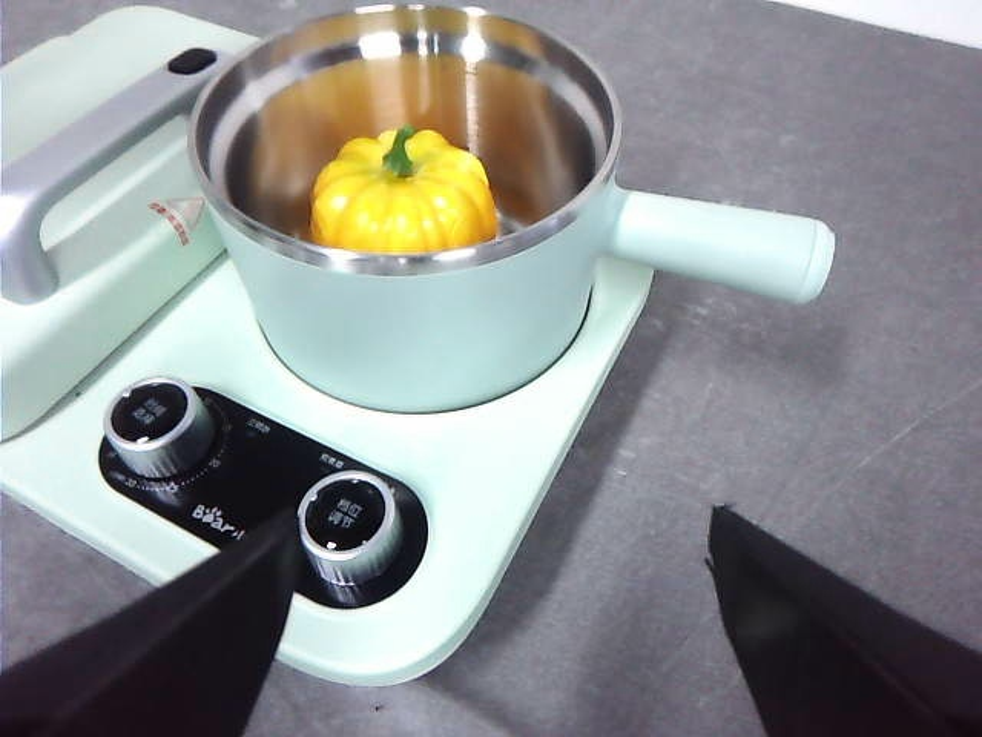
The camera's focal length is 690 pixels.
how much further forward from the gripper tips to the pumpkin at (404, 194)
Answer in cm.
18.8 centimeters
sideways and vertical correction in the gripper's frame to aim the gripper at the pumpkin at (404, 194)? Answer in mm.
41 millimeters left and 35 millimeters up
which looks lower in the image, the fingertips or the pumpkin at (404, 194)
the fingertips
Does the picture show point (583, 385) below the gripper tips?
no
